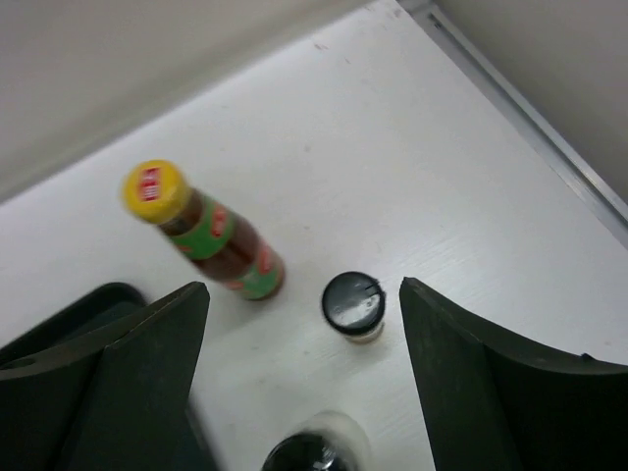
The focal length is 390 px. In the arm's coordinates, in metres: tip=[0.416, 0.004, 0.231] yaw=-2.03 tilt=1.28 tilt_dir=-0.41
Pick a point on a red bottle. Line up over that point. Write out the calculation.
Red bottle: at (211, 235)
Spot straight below the gripper: (340, 332)
Gap right in the image: about -0.070 m
Gap up in the image: about 0.054 m
Image right, in the arm's axes = (cos(yaw), sin(yaw)) = (cos(-2.03), sin(-2.03)) = (-0.443, -0.896)
Image up, in the arm's axes = (-sin(yaw), cos(yaw)) = (0.896, -0.443)
Move = gap right * image right + gap up * image up = -0.070 * (-0.443, -0.896) + 0.054 * (0.896, -0.443) = (0.079, 0.039) m
New position = tip + move = (0.416, 0.004) + (0.079, 0.039) = (0.495, 0.043) m
Length of the move = sqrt(0.079^2 + 0.039^2) = 0.088 m
Already lined up (within 0.02 m)? 0.088 >= 0.02, so no
